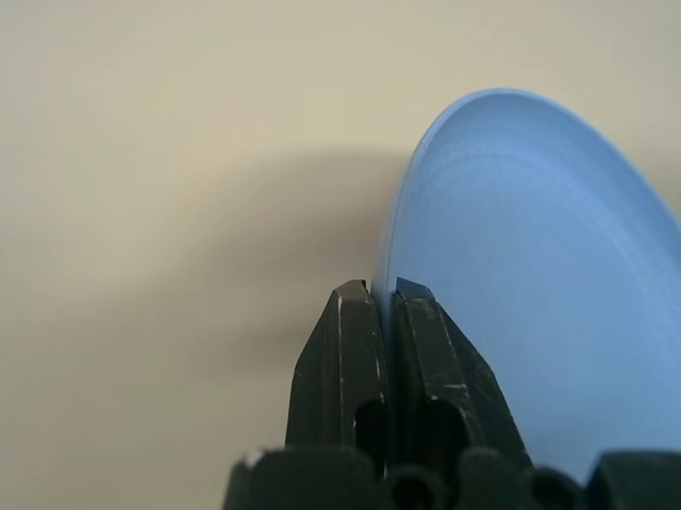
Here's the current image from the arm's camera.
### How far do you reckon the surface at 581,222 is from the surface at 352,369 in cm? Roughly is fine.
16

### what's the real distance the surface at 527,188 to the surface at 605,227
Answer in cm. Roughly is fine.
5

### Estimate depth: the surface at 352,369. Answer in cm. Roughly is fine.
7

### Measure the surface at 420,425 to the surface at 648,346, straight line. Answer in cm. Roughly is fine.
17

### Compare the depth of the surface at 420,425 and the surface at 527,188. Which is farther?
surface at 527,188

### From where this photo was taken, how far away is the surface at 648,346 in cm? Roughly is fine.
18

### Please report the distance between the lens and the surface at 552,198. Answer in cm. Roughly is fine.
18

